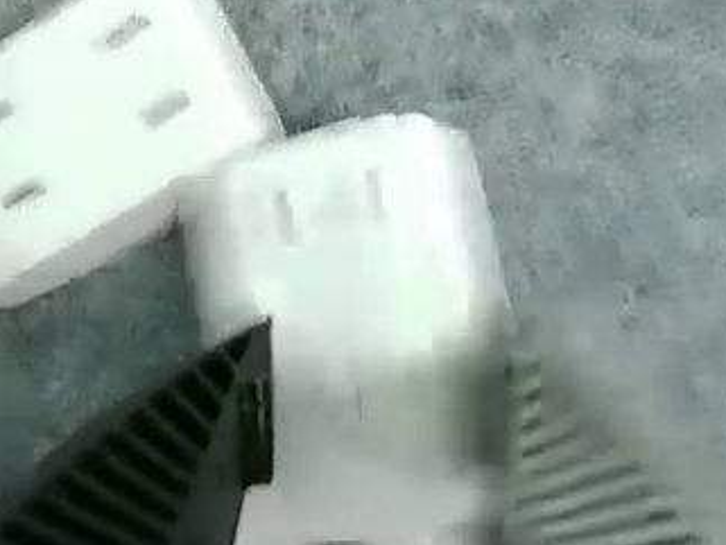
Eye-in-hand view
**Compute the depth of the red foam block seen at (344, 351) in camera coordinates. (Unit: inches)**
Can't see any red foam block.

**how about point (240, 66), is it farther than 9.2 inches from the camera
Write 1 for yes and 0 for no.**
0

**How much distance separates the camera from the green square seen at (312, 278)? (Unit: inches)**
Not in this picture.

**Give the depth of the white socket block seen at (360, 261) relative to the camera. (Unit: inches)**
~4.7 inches.

